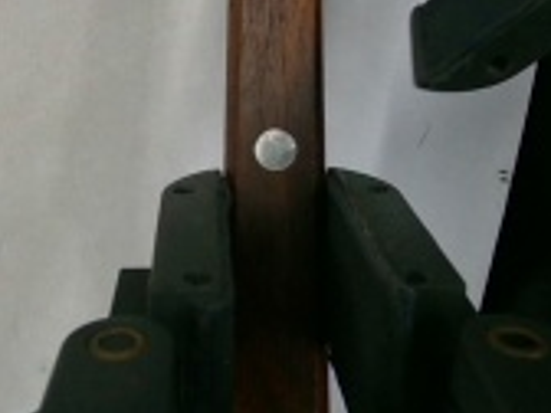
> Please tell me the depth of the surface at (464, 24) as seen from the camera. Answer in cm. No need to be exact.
It's about 11 centimeters away.
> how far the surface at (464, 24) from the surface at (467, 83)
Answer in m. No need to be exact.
Best guess: 0.01 meters.
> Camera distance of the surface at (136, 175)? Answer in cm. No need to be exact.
Estimated at 14 centimeters.
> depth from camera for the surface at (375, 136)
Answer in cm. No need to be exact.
Around 16 centimeters.
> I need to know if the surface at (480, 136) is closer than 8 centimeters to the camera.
no
